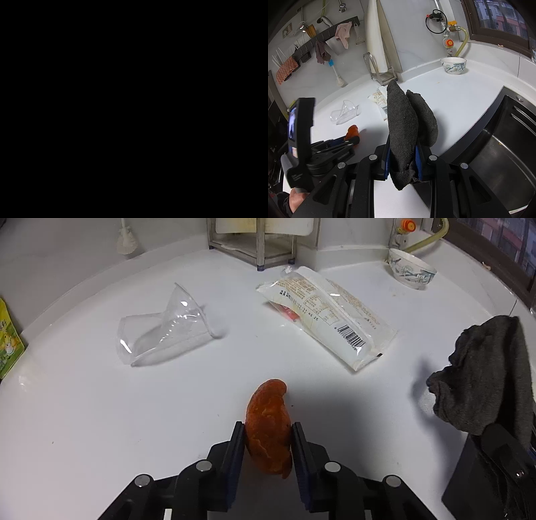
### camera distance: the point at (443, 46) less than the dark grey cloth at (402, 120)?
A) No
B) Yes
A) No

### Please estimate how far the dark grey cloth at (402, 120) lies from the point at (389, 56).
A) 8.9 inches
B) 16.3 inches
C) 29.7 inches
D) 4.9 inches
B) 16.3 inches

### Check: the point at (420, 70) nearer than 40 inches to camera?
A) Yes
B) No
A) Yes

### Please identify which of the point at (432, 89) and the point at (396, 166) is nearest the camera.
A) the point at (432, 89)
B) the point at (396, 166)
B) the point at (396, 166)

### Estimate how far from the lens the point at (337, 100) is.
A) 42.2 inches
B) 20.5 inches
B) 20.5 inches

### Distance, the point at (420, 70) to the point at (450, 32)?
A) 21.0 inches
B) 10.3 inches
B) 10.3 inches

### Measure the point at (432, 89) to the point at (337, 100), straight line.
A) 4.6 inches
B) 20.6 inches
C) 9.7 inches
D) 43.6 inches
B) 20.6 inches

